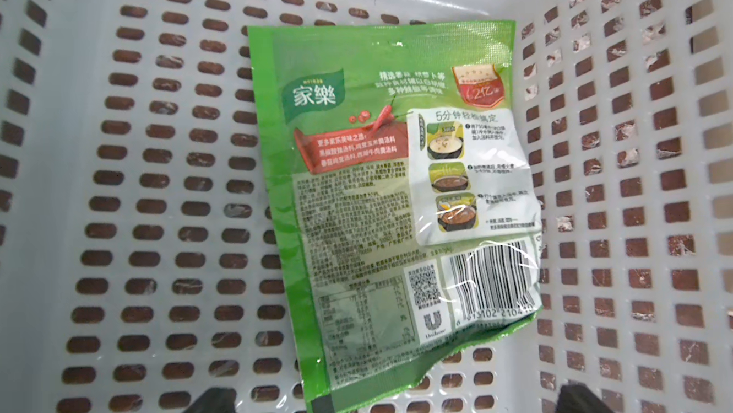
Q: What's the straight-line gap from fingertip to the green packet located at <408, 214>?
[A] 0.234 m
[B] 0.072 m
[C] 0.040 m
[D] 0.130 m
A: B
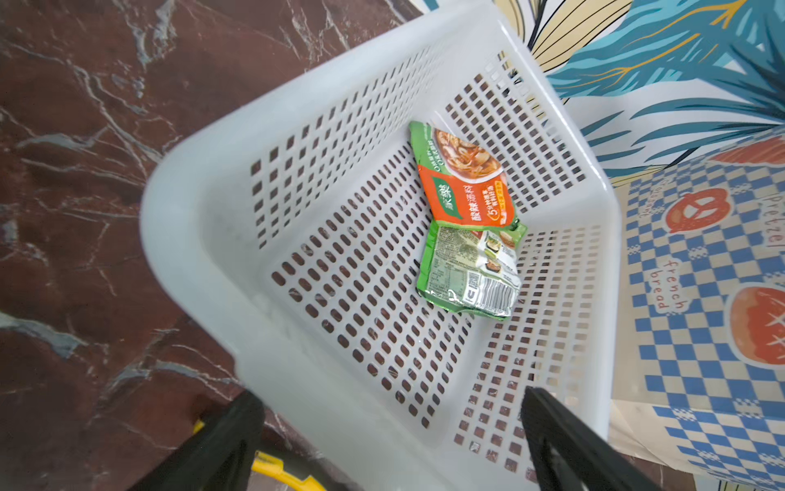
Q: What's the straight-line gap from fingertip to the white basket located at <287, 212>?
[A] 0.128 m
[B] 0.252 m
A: A
